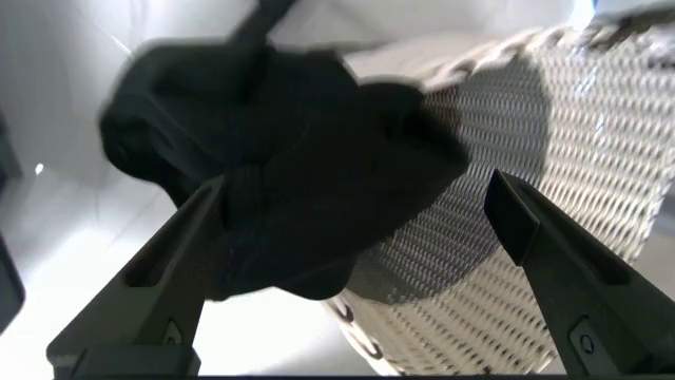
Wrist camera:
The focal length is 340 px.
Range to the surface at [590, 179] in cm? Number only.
49.1
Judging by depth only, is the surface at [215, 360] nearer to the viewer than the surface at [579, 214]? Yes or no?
No
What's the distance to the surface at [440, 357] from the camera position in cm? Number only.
34.4
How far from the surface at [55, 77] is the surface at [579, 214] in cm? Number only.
75.5
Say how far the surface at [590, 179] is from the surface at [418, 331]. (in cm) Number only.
34.8
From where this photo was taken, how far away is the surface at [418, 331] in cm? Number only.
37.5
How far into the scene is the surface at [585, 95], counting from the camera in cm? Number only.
40.7
